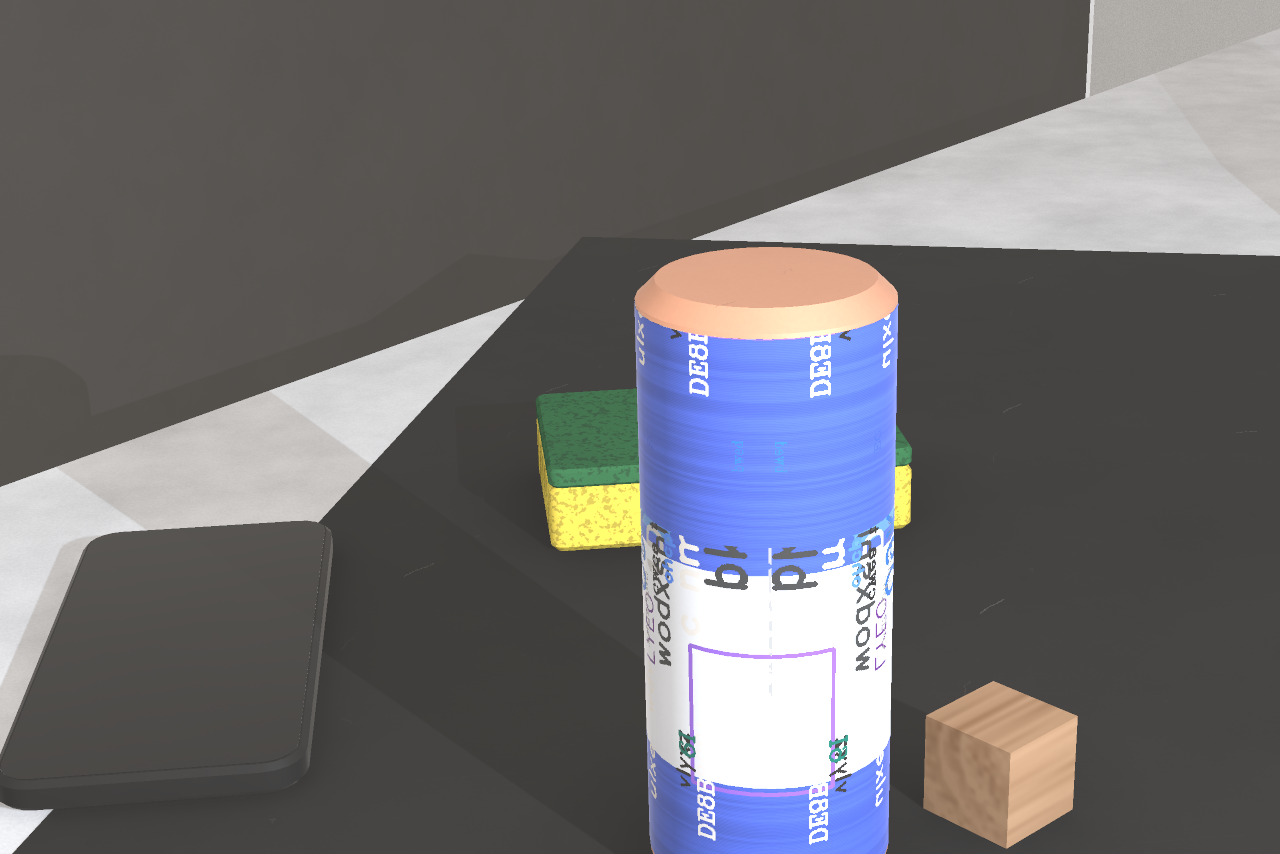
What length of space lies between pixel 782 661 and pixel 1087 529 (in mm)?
240

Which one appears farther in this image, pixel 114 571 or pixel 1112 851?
pixel 114 571

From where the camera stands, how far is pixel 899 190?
3.413 feet

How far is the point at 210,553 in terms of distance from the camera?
23.33 inches

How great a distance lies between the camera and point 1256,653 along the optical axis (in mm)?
531

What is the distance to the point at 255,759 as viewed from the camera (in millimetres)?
475

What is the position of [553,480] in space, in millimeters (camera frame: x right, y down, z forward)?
(-26, 16, 598)

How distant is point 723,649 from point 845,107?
114.9 centimetres

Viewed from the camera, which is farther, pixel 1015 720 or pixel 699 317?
pixel 1015 720

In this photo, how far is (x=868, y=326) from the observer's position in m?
0.384

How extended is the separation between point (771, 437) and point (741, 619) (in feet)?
0.130

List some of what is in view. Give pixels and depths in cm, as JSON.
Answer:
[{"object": "phone", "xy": [176, 669], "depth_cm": 52.1}, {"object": "block", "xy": [1000, 763], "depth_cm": 43.9}]

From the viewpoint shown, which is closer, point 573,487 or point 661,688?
point 661,688

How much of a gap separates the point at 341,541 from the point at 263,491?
55mm

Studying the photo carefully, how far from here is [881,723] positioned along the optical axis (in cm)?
42.0

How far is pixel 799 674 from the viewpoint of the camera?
40.1 centimetres

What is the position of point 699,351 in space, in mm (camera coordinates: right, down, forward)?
(11, -14, 382)

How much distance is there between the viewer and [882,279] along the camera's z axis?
39.8 cm
